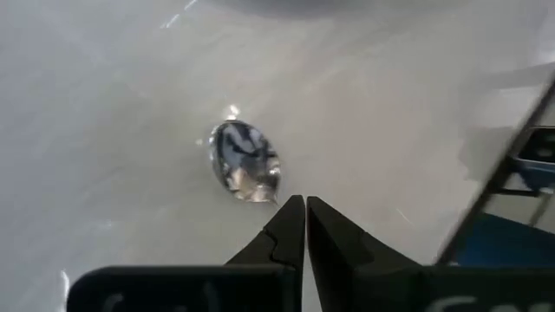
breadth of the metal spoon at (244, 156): 4cm
